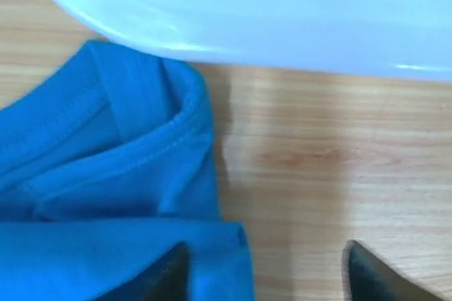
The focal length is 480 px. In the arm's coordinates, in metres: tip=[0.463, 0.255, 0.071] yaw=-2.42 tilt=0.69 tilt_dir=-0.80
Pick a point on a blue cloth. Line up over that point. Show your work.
Blue cloth: pixel (89, 174)
Spot straight below the gripper: (275, 220)
Gap right in the image ≈ -0.069 m
Gap up in the image ≈ 0.022 m
Image right, in the arm's axes = (cos(yaw), sin(yaw)) = (cos(-2.42), sin(-2.42)) = (-0.751, -0.661)
Image up, in the arm's axes = (-sin(yaw), cos(yaw)) = (0.661, -0.751)
Move = gap right · image right + gap up · image up = -0.069 · (-0.751, -0.661) + 0.022 · (0.661, -0.751) = (0.066, 0.029) m
Target = tip + move = (0.463, 0.255) + (0.066, 0.029) = (0.529, 0.284) m
Distance to move = √(0.066² + 0.029²) = 0.072 m
Lined up before moving (within 0.02 m)? 0.072 ≥ 0.02, so no
